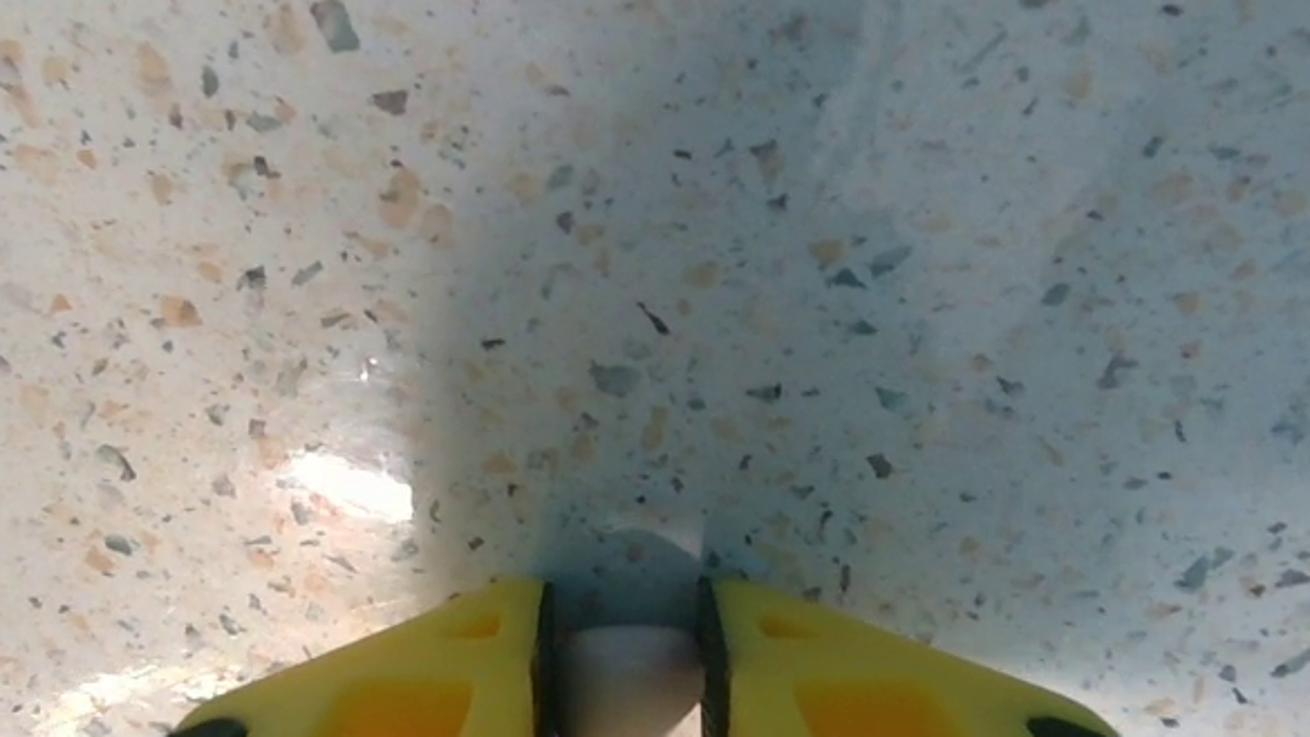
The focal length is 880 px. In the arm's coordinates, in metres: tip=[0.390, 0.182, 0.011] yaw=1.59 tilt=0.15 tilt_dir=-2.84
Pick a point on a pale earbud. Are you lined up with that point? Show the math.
Pale earbud: pixel (630, 682)
Spot straight below the gripper: (629, 626)
Error right in the image ≈ 0.001 m
Error up in the image ≈ -0.002 m
Image right, in the arm's axes = (cos(yaw), sin(yaw)) = (cos(1.59), sin(1.59)) = (-0.019, 1.000)
Image up, in the arm's axes = (-sin(yaw), cos(yaw)) = (-1.000, -0.019)
Move = error right × image right + error up × image up = 0.001 × (-0.019, 1.000) + (-0.002) × (-1.000, -0.019) = (0.002, 0.001) m
New position = tip + move = (0.390, 0.182) + (0.002, 0.001) = (0.392, 0.183) m
Distance to move = √(0.002² + 0.001²) = 0.002 m
Lined up (within 0.02 m)? 0.002 < 0.02, so yes
